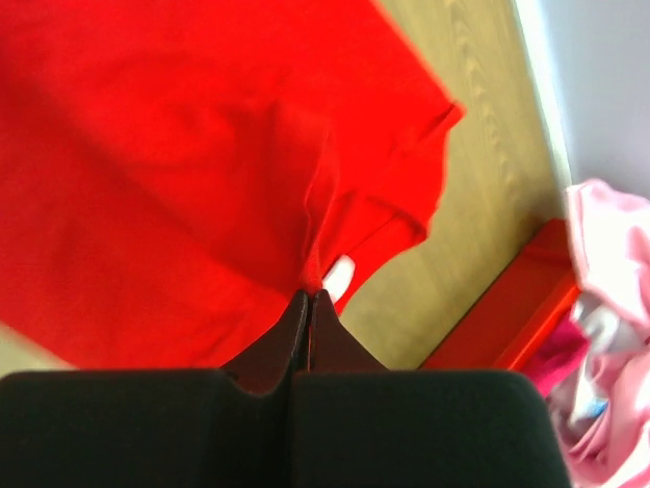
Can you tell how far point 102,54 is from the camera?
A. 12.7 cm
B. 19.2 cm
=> B
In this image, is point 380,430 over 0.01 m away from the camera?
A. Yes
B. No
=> A
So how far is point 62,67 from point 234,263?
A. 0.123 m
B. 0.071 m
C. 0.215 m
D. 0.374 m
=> A
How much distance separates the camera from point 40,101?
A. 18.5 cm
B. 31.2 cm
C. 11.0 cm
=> A
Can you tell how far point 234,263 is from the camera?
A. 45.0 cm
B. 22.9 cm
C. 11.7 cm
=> B
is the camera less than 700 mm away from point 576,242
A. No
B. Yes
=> B
